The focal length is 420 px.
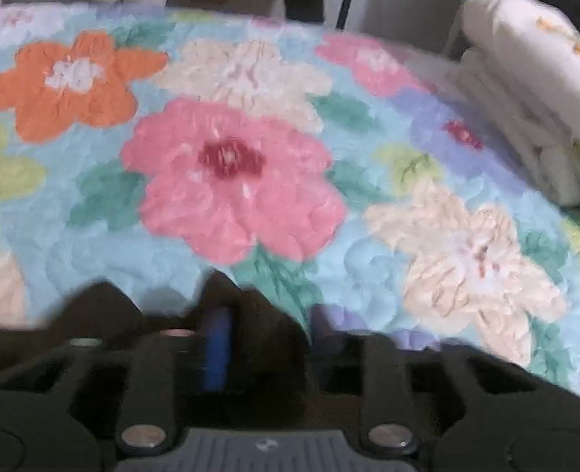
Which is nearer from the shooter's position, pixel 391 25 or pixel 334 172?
pixel 334 172

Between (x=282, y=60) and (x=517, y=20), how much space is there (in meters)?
0.266

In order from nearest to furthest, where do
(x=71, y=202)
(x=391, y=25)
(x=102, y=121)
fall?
1. (x=71, y=202)
2. (x=102, y=121)
3. (x=391, y=25)

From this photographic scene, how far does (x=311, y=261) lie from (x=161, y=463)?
195 millimetres

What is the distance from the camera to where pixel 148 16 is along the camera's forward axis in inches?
17.34

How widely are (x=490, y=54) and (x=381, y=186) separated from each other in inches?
10.08

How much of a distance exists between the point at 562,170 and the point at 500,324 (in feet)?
0.726

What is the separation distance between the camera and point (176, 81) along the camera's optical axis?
1.133 ft

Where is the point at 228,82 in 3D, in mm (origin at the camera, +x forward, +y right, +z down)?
(358, -54, -137)

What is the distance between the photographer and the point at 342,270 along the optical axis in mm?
249

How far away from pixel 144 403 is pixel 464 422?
56mm

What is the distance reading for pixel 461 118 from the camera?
424mm

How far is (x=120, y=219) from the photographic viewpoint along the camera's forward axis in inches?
9.26

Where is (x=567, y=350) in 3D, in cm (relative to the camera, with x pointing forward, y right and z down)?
(24.9, 20.2, 8.4)

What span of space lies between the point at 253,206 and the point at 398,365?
19.1 centimetres

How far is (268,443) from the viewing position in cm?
6.3

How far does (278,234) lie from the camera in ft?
0.832

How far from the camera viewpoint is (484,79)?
1.500ft

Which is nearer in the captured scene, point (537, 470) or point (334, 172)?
point (537, 470)

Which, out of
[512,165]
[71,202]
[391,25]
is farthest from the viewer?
[391,25]

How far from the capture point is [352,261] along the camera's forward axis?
255 mm

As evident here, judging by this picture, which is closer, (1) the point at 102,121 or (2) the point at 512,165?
(1) the point at 102,121

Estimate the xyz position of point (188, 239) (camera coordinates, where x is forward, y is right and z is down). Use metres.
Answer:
(0.236, -0.058, 0.002)
